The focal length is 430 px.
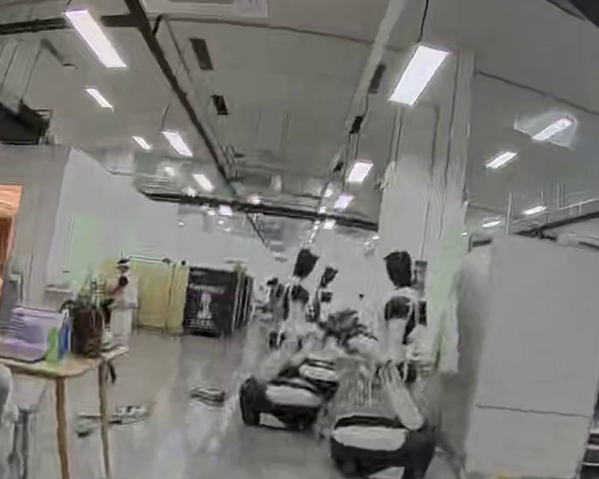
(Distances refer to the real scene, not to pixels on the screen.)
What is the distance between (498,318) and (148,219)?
19.721 ft

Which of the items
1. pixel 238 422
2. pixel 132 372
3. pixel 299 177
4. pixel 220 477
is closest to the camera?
pixel 220 477

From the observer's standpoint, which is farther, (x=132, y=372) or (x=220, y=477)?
(x=132, y=372)

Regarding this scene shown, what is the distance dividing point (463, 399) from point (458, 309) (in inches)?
26.83

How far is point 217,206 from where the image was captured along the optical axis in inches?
285.81

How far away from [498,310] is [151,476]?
2460 millimetres

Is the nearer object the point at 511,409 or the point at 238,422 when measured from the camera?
the point at 511,409

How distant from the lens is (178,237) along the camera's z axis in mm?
7138

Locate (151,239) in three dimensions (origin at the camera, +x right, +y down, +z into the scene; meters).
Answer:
(-2.525, -0.060, 7.059)

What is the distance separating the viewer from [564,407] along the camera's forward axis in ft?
8.118

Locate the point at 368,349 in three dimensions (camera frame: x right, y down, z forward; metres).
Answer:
(0.429, 0.693, 2.593)

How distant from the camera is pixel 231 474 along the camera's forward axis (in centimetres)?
234.3

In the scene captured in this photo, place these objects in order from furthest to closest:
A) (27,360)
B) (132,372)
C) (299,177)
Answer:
1. (299,177)
2. (132,372)
3. (27,360)

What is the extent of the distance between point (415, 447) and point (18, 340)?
234.8 cm

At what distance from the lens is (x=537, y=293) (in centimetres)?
260.9

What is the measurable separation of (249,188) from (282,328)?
4.541m

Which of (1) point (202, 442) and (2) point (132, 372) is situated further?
(2) point (132, 372)

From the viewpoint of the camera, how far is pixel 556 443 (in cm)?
244.1

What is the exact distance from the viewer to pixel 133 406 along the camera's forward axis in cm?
329.7

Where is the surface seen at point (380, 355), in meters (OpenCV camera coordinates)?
(0.532, 0.765, 2.717)

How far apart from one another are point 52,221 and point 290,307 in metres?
4.168

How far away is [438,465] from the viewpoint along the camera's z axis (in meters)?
2.707

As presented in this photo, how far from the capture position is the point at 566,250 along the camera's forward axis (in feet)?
8.610
